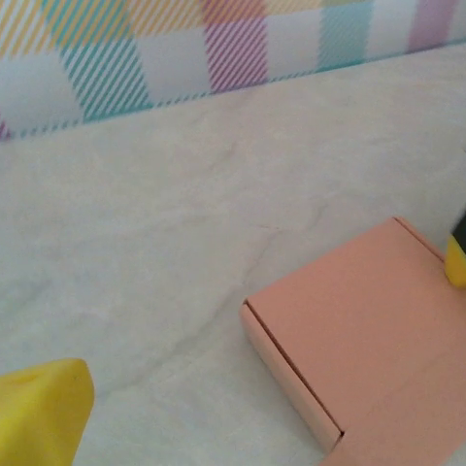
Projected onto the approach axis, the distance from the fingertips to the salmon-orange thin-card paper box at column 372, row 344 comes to 0.12 m.
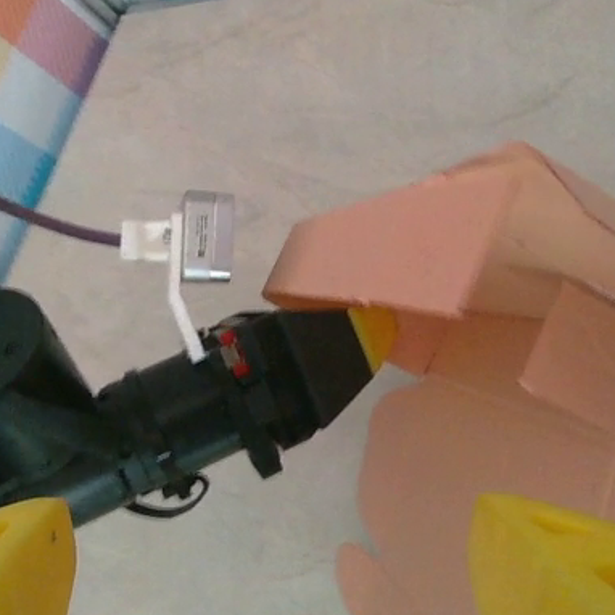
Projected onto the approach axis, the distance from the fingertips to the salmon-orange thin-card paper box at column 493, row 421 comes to 0.15 m.
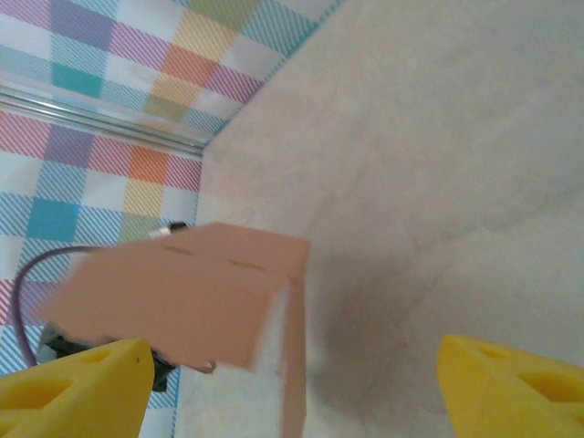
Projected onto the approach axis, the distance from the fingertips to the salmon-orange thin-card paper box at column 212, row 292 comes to 0.06 m.
